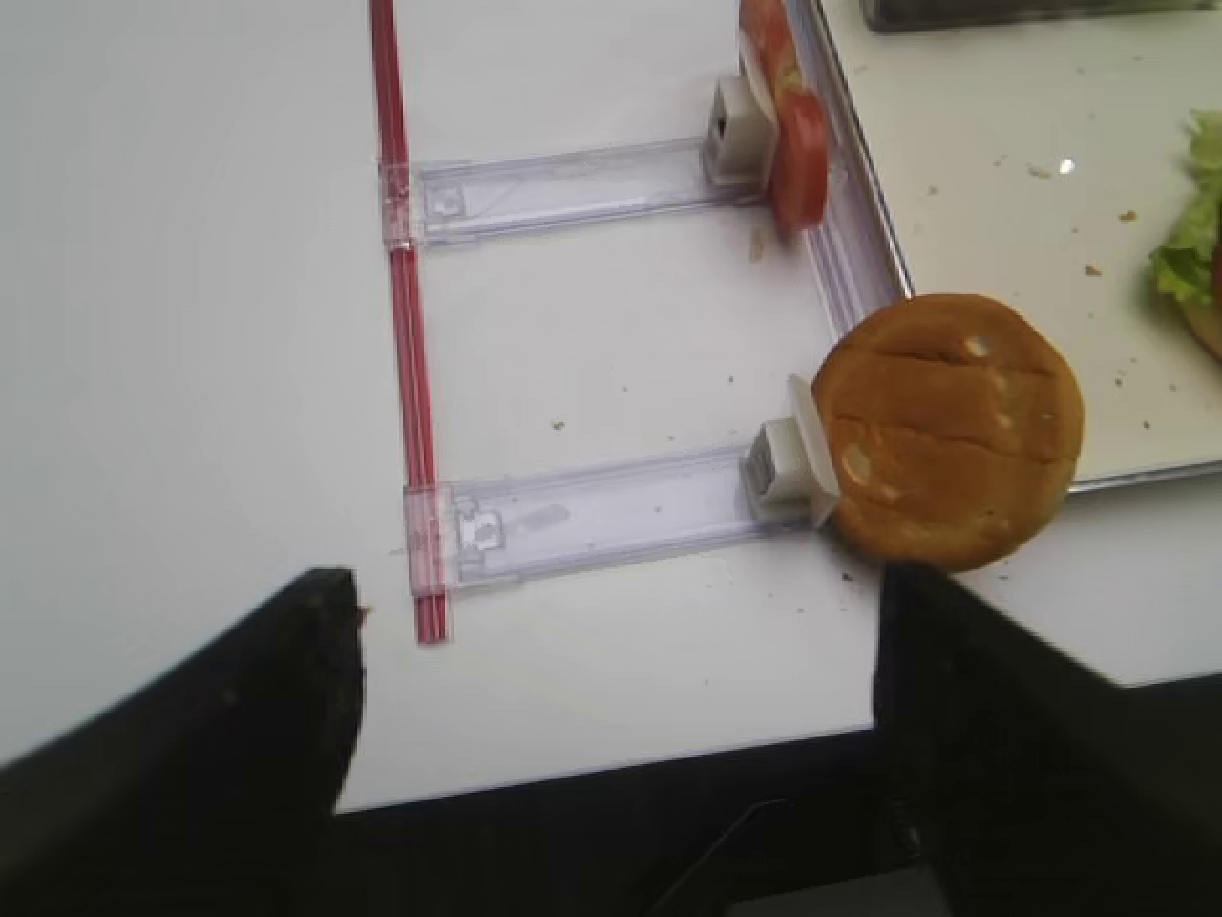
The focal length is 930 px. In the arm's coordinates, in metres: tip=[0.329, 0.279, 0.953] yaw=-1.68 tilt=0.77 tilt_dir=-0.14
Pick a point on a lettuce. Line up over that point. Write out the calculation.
Lettuce: pixel (1180, 266)
Going straight down, the gripper lands at: (597, 732)
Gap right in the image ≈ 0.213 m
Gap up in the image ≈ 0.157 m
Image right, in the arm's axes = (cos(yaw), sin(yaw)) = (cos(-1.68), sin(-1.68)) = (-0.109, -0.994)
Image up, in the arm's axes = (-sin(yaw), cos(yaw)) = (0.994, -0.109)
Move = gap right × image right + gap up × image up = 0.213 × (-0.109, -0.994) + 0.157 × (0.994, -0.109) = (0.133, -0.229) m
Goal = tip + move = (0.329, 0.279) + (0.133, -0.229) = (0.462, 0.050) m
Distance to move = √(0.133² + (-0.229)²) = 0.265 m
Lined up to begin with (within 0.02 m)? 0.265 ≥ 0.02, so no
